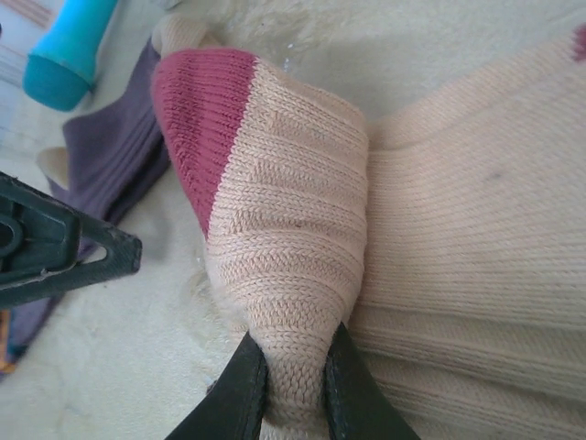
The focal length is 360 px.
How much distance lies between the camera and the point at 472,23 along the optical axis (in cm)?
10.7

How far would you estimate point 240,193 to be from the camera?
0.09 metres

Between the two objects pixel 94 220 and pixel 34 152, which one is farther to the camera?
pixel 34 152

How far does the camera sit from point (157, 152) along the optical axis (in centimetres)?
19.1

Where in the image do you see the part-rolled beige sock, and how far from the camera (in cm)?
[293, 211], 8.5 cm

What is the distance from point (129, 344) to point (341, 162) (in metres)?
0.15

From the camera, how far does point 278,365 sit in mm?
71

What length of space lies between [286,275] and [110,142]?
0.20m

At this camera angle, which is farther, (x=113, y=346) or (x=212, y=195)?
(x=113, y=346)

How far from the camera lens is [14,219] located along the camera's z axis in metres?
0.10

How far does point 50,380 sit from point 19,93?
49.8 cm

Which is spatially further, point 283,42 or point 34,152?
point 34,152

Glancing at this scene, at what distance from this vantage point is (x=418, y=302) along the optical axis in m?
0.10

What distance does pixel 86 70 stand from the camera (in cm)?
29.9

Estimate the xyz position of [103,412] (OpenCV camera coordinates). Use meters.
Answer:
(-0.092, 0.096, 0.176)

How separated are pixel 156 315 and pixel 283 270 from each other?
0.12 meters

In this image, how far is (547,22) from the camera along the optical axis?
0.09m

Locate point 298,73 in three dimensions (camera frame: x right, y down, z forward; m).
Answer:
(0.003, -0.060, 0.150)
